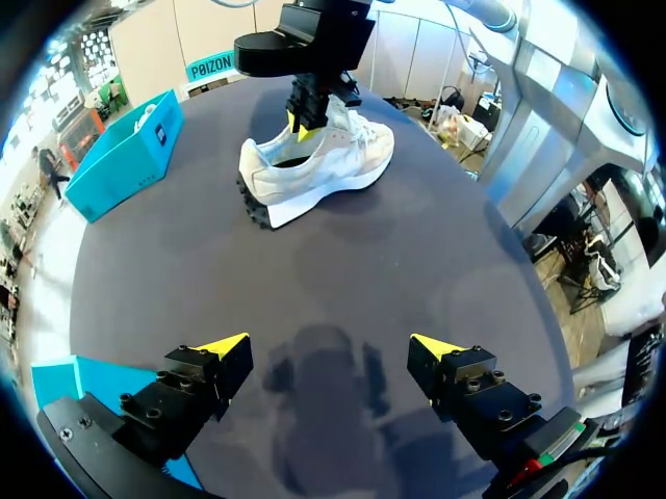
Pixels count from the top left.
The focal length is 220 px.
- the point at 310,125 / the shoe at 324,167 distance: 6.8 centimeters
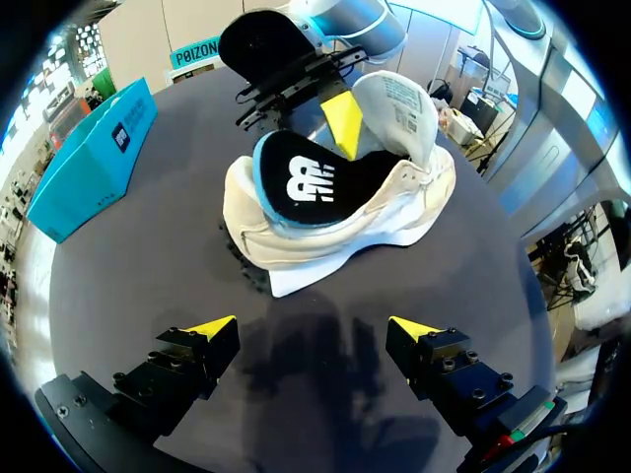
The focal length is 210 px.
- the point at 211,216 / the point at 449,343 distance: 26.0 centimeters
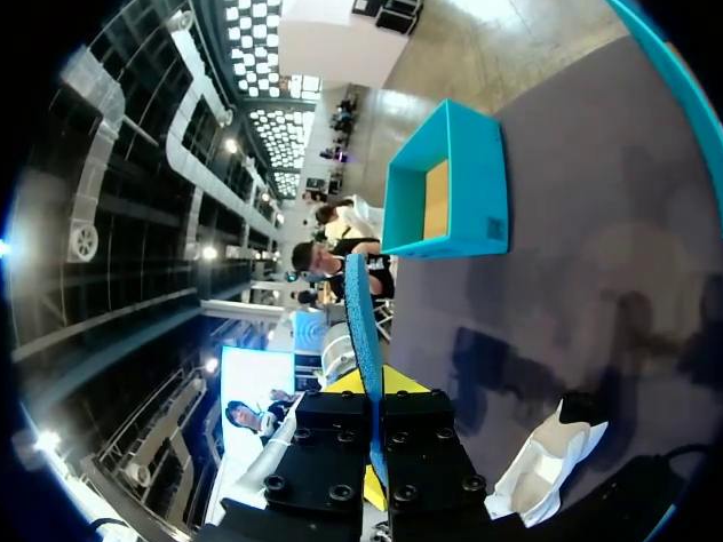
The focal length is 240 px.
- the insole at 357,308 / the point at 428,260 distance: 64.9 centimeters
